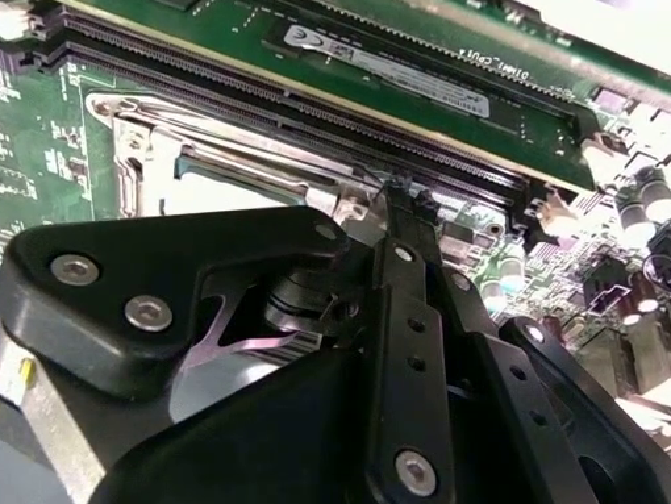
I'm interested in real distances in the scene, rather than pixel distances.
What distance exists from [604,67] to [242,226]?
9.1 centimetres

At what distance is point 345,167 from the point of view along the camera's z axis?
0.510 feet

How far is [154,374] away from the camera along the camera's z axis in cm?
7.1

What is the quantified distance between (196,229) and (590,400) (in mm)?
82

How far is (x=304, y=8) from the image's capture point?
0.398 feet

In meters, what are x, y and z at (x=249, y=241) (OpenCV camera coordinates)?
(-0.016, -0.002, 0.099)

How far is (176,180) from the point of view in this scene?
0.545 ft

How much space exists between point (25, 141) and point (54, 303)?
0.440 ft

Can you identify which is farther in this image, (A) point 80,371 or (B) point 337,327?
(B) point 337,327

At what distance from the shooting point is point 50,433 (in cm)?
7.2

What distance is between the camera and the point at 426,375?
0.079m

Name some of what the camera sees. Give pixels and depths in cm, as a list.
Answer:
- cover (224,149): 15.7 cm

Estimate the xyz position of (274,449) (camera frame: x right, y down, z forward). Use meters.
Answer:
(-0.008, 0.025, 0.066)

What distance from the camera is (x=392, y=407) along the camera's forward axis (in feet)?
0.229

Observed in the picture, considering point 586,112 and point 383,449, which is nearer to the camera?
point 383,449

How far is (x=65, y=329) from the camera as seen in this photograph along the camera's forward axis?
0.069 metres
